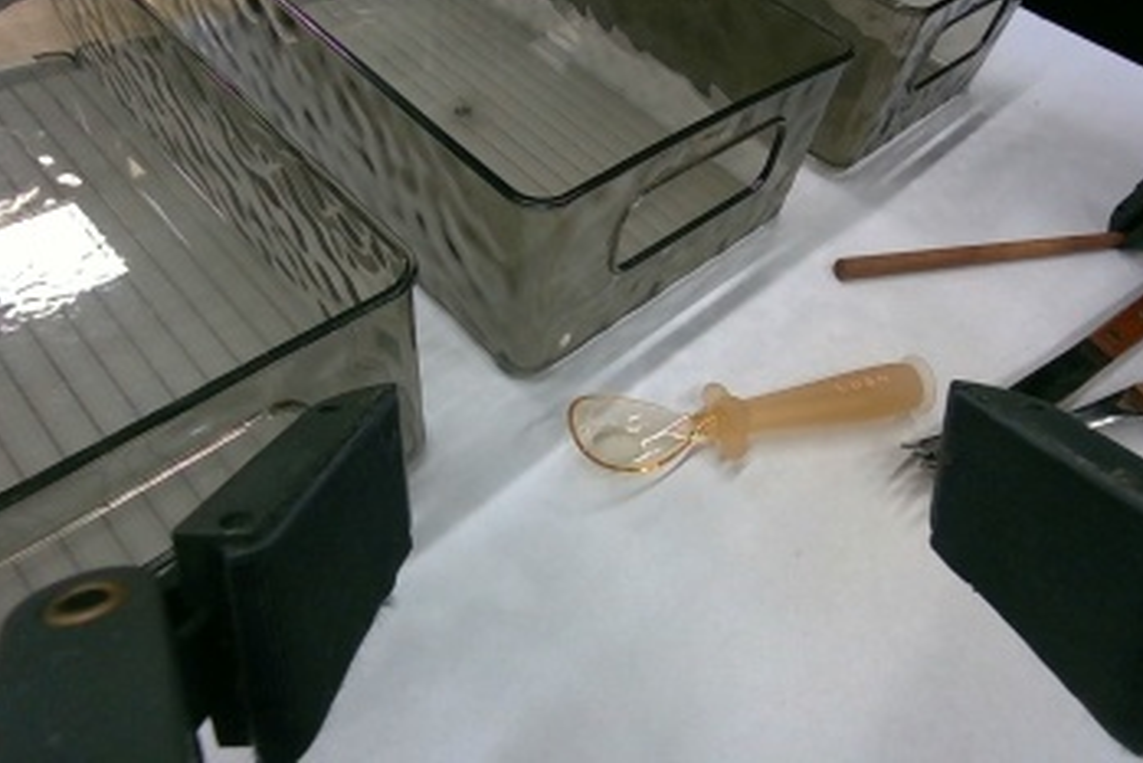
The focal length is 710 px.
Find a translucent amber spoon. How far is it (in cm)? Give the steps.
Location: (633, 433)
Endpoints: (573, 439), (931, 396)
Size in pixels = sqrt((931 - 573)^2 + (439 - 396)^2) = 361 px
Actual size: about 12.5 cm
Depth = focal length * actual size / size in pixels = 710 * 12.5 / 361 = 24.6 cm
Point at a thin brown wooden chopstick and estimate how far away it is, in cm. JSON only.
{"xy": [882, 263], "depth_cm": 29.7}
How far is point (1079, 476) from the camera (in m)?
0.07
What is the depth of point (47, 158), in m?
0.26
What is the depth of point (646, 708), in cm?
18.2
